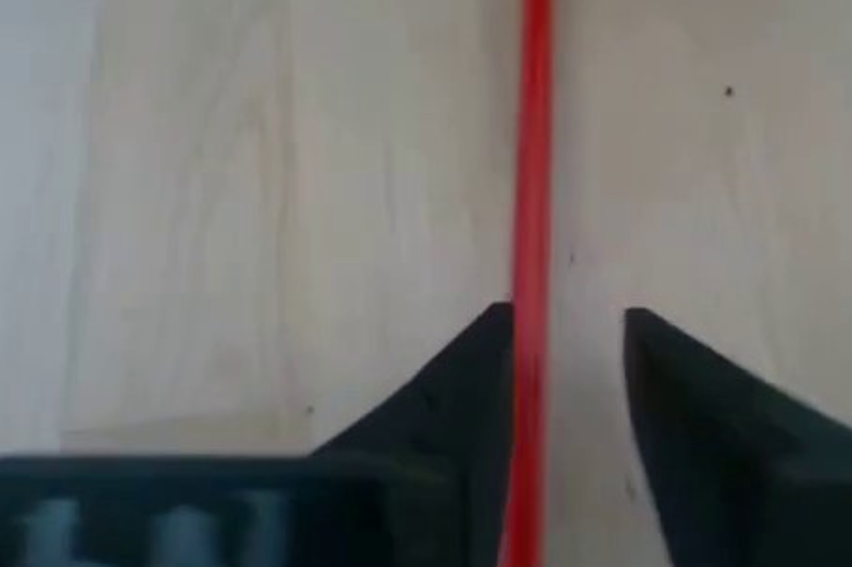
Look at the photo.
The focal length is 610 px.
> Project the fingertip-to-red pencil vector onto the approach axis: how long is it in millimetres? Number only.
25
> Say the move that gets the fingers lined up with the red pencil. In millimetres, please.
5 left, 20 up
